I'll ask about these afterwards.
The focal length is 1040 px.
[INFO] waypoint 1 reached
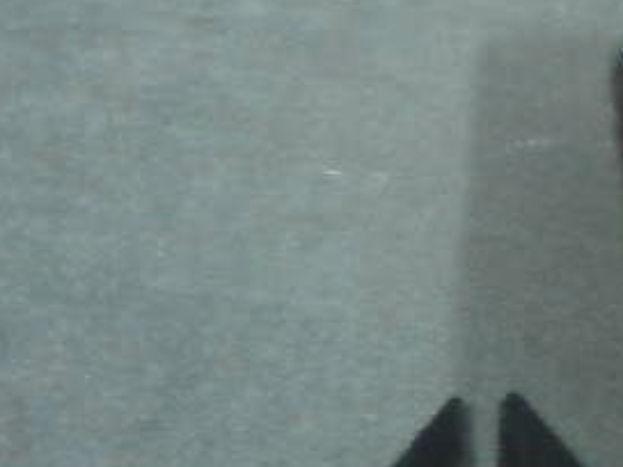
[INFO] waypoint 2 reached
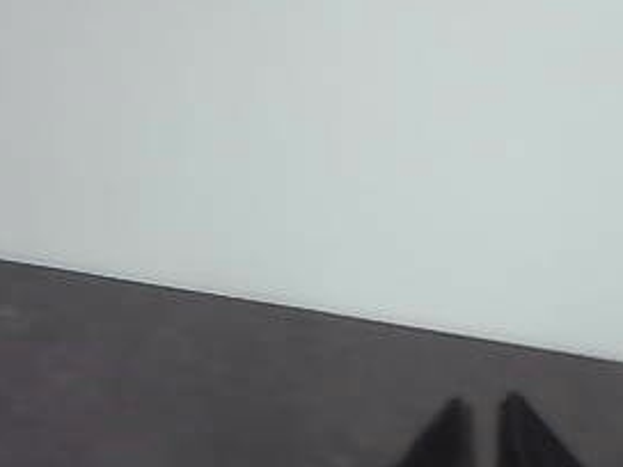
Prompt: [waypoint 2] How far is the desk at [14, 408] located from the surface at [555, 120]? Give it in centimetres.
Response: 42.4 centimetres.

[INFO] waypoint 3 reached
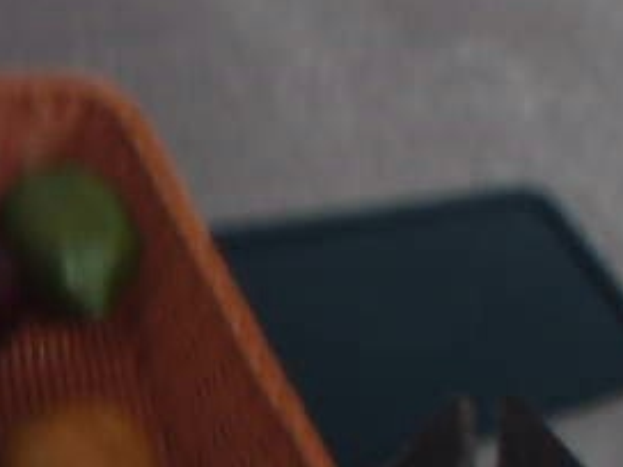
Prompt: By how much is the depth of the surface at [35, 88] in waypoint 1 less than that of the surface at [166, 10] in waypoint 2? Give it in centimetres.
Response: 33.8 centimetres.

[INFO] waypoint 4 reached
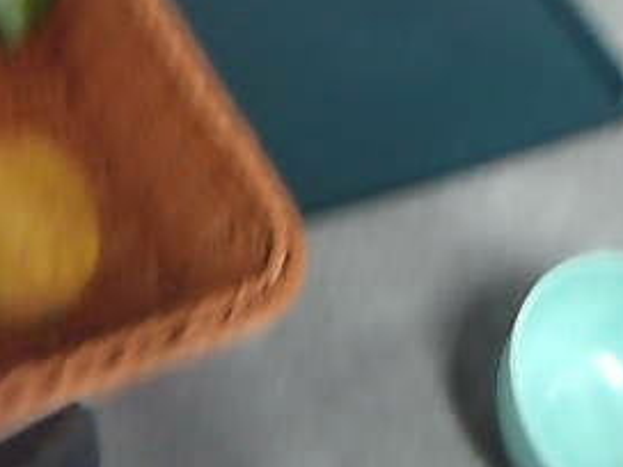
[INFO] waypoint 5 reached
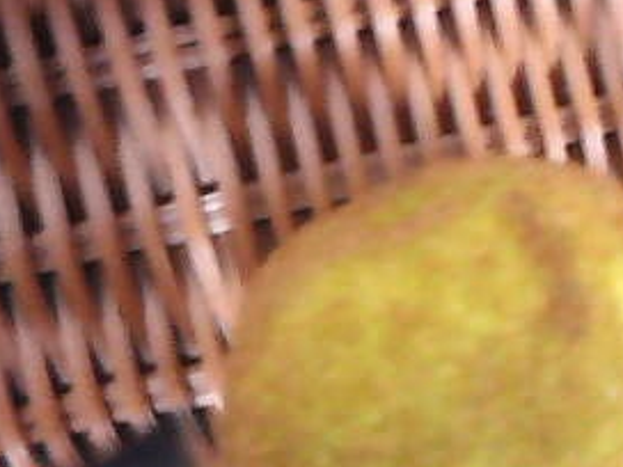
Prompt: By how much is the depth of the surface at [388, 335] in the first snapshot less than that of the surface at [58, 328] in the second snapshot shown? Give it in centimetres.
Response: 45.4 centimetres.

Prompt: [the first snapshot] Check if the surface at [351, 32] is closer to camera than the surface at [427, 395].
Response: Nope.

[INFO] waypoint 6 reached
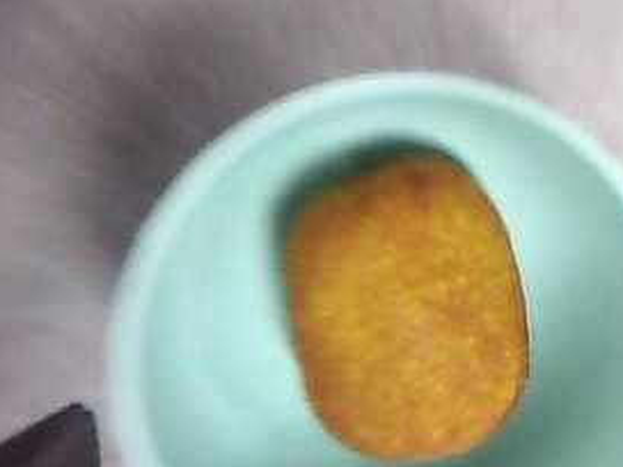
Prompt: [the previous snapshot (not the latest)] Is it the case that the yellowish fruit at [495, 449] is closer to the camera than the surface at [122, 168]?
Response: Yep.

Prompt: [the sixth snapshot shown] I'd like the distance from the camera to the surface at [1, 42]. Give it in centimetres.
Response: 26.8 centimetres.

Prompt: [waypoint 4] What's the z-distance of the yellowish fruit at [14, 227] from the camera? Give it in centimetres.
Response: 35.9 centimetres.

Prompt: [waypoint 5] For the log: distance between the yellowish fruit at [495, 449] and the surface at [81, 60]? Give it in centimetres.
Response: 7.3 centimetres.

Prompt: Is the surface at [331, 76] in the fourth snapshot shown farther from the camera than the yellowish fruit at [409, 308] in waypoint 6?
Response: Yep.

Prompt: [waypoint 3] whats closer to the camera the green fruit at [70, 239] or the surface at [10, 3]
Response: The green fruit at [70, 239].

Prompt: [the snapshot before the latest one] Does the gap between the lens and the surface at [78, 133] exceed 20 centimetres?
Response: Nope.

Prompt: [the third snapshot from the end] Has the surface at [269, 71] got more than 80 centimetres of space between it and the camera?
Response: Nope.

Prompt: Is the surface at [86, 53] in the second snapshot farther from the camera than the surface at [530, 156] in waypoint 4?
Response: Yep.

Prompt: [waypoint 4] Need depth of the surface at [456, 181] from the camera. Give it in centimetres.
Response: 49.9 centimetres.

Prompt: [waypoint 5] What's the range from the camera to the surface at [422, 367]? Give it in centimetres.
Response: 10.0 centimetres.

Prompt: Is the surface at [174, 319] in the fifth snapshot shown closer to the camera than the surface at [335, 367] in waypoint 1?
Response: Yep.

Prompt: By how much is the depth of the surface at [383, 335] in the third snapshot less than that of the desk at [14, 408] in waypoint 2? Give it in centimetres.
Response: 10.8 centimetres.

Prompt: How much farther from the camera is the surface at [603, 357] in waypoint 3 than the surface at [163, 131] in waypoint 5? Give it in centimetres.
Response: 44.9 centimetres.

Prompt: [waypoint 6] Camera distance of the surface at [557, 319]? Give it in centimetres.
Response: 26.2 centimetres.

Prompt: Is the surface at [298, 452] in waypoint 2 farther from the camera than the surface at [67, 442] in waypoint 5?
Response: Yep.

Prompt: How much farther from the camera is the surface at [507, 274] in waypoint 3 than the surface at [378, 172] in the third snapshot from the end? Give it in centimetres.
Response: 13.4 centimetres.

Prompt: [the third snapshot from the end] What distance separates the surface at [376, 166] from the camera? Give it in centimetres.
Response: 48.7 centimetres.

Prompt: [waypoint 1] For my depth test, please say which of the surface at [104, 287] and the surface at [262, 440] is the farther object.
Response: The surface at [104, 287].

